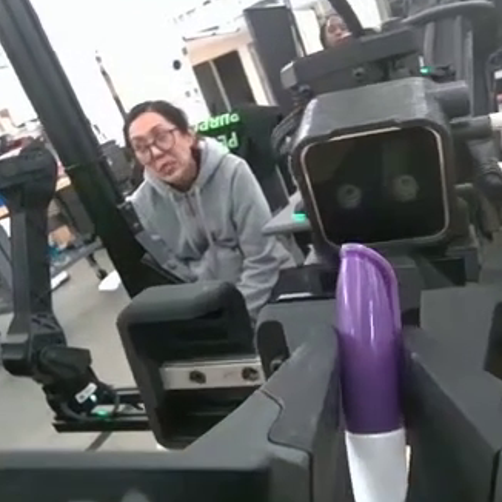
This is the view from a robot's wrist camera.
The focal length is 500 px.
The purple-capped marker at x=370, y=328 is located 0.012 m from the end effector's fingertips.
